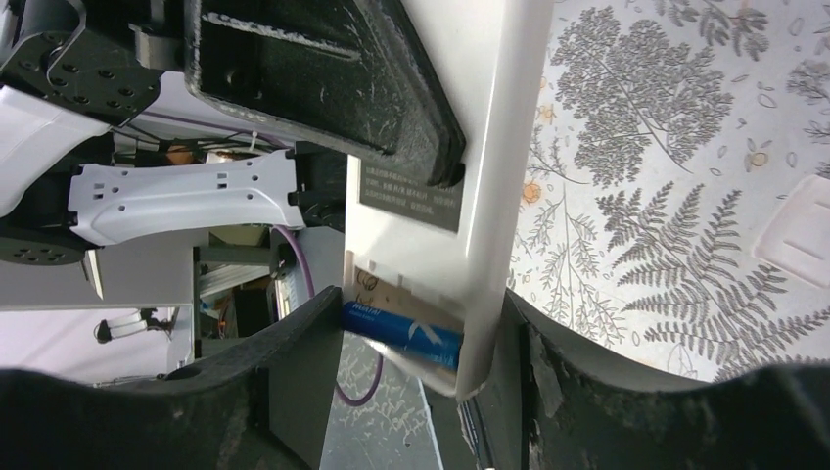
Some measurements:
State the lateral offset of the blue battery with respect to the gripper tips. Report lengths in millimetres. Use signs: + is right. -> 3
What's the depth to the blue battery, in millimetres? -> 115
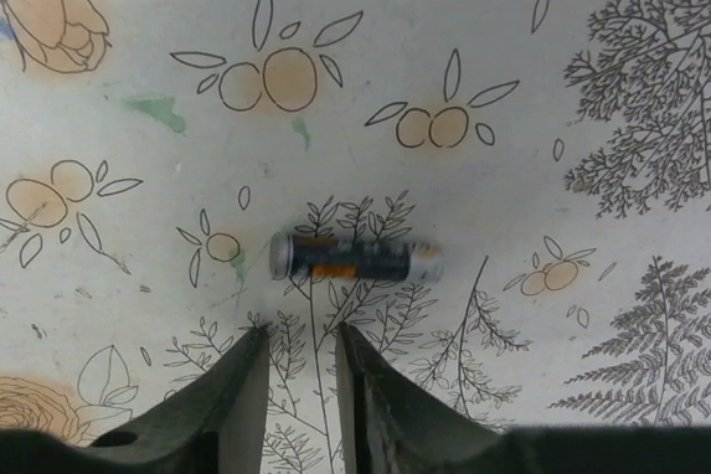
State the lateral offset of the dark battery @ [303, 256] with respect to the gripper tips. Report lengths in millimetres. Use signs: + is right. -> 1
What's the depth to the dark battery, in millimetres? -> 129
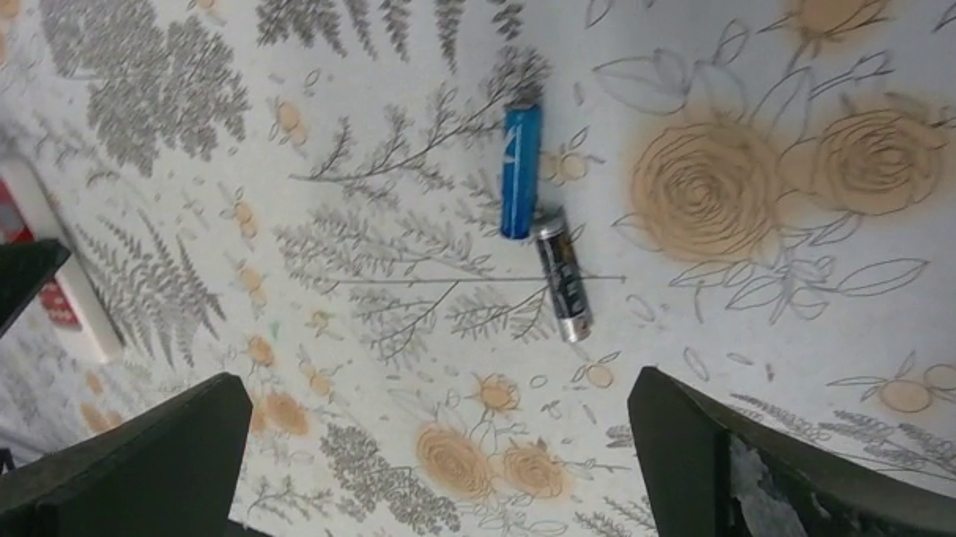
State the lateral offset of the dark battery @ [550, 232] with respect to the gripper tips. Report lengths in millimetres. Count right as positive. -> 34
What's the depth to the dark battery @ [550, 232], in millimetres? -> 210
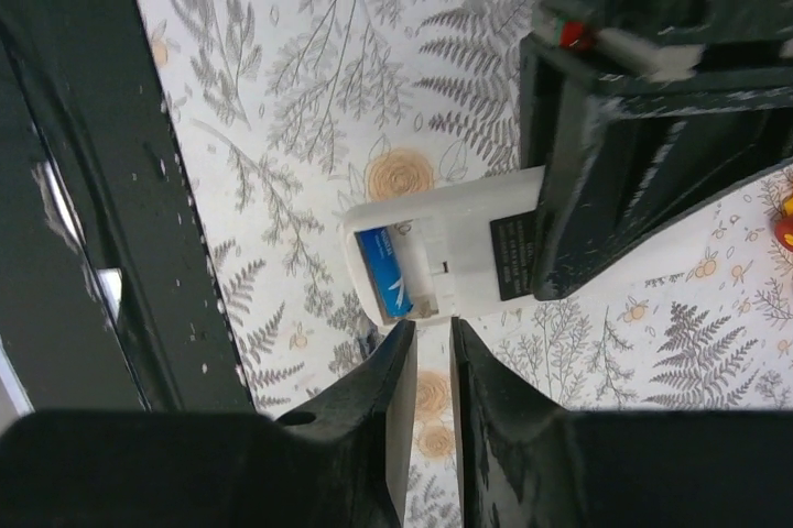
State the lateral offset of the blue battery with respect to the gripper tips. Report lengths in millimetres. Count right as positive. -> -20
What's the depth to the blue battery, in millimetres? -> 159
